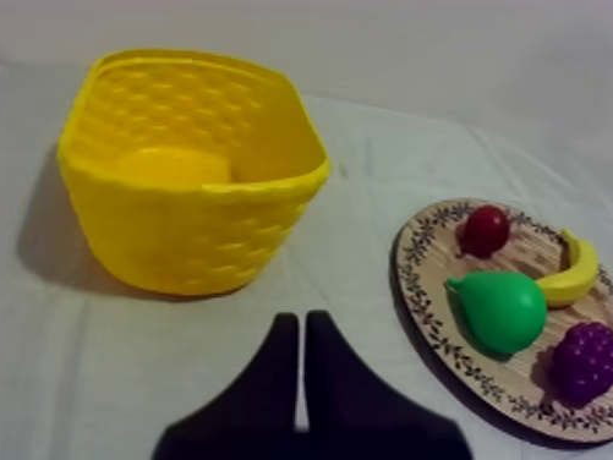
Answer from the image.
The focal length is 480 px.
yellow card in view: no
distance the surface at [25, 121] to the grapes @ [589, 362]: 62.9 cm
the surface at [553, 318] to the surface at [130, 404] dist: 40.4 cm
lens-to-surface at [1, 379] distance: 25.4 cm
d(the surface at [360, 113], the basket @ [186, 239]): 45.9 cm
